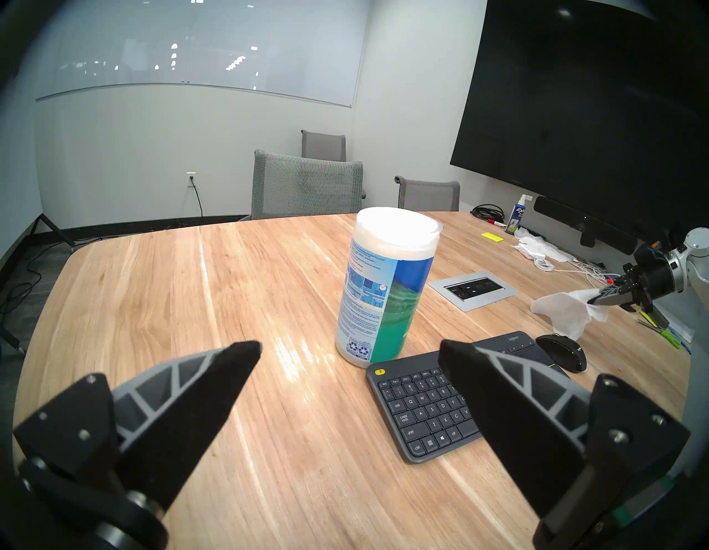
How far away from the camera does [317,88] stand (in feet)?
7.404

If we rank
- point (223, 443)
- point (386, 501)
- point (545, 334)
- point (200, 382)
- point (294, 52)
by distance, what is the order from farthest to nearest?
point (294, 52) → point (545, 334) → point (223, 443) → point (386, 501) → point (200, 382)

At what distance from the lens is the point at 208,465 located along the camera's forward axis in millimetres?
240

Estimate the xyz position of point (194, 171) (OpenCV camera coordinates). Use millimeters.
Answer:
(-1329, -860, 2122)

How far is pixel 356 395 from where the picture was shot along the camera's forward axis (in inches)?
13.70

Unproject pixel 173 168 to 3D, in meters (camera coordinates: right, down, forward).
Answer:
(-1.473, -0.863, 2.023)

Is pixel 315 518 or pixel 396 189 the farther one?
pixel 396 189

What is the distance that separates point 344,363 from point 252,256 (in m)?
0.366

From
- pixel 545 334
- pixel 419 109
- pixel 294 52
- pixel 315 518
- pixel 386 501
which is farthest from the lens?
pixel 294 52

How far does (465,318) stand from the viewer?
21.49 inches

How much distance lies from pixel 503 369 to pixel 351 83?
9.605ft

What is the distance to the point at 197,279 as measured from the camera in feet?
1.664

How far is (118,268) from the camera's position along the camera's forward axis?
0.493 meters

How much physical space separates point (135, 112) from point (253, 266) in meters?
2.157

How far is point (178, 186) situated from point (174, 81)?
82.8cm

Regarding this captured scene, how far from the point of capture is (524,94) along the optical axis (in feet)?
3.581

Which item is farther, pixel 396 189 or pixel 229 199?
pixel 229 199

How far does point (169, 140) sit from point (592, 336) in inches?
107.07

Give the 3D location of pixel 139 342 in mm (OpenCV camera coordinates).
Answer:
(-312, 100, 353)

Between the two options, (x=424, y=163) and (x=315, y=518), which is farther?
(x=424, y=163)

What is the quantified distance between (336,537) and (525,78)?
5.433 feet

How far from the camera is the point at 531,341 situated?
0.478 m

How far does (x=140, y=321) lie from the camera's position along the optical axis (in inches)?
15.21
